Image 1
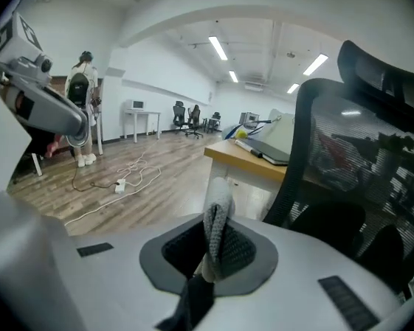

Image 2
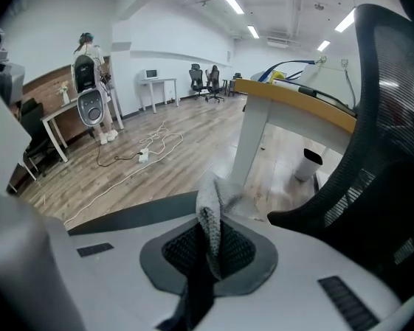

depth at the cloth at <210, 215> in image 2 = 0.09 meters
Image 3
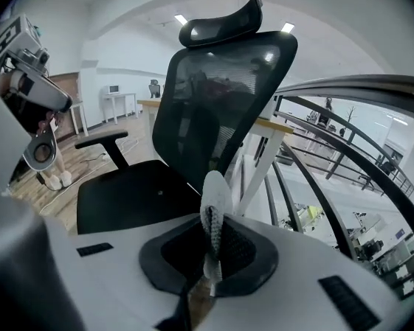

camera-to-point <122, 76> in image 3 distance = 2.24 meters
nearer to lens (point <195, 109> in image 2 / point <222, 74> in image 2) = Point <195, 109> in image 2
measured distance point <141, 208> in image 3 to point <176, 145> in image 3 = 0.27 meters
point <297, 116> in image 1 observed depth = 0.19 meters
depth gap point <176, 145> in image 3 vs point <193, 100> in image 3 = 0.09 meters
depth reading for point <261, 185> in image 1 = 0.28 meters
